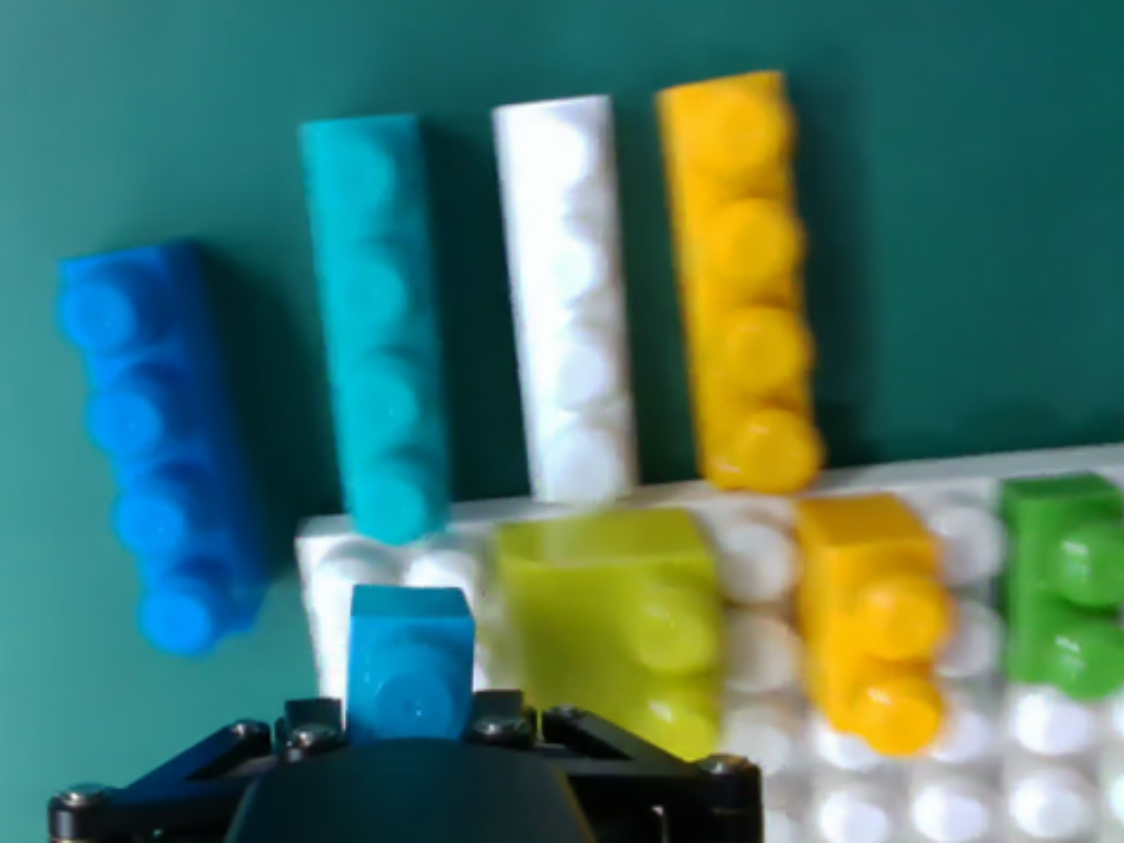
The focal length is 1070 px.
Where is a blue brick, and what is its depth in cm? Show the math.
Position in the image: (363, 155)
Edge pixels: (359, 119), (407, 541)
Span in the image = sqrt((407 - 359)^2 + (541 - 119)^2) = 425 px
Physical span: about 12.1 cm
Distance = focal length * physical span / span in the image = 1070 * 12.1 / 425 = 30.5 cm
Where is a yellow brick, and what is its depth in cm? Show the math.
Position in the image: (609, 574)
Edge pixels: (523, 650), (721, 626)
Span in the image = sqrt((721 - 523)^2 + (650 - 626)^2) = 199 px
Physical span: about 5.7 cm
Distance = focal length * physical span / span in the image = 1070 * 5.7 / 199 = 30.6 cm
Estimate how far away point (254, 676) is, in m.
0.400
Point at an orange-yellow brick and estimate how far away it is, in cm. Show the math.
Position in the image: (725, 117)
Edge pixels: (721, 79), (769, 491)
Span in the image = sqrt((769 - 721)^2 + (491 - 79)^2) = 415 px
Physical span: about 12.5 cm
Distance = focal length * physical span / span in the image = 1070 * 12.5 / 415 = 32.2 cm
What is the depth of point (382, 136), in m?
0.293
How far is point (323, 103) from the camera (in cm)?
34.4
